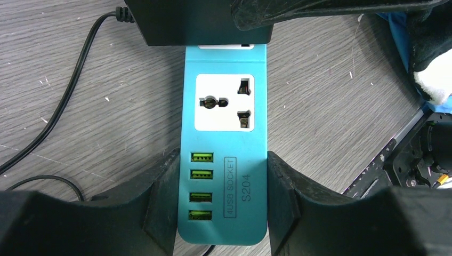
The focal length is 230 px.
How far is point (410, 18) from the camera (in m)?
0.241
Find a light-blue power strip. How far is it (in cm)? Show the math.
Position in the image: (222, 218)
Opposite edges: (181, 144), (266, 145)
Size in pixels = √((266 − 181)² + (145 − 144)²) = 85 px
Actual size ≈ 4.7 cm
Distance from the camera = focal length × actual size / size in pixels = 230 × 4.7 / 85 = 12.7 cm
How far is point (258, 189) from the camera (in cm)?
12.4
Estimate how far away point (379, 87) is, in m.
0.284
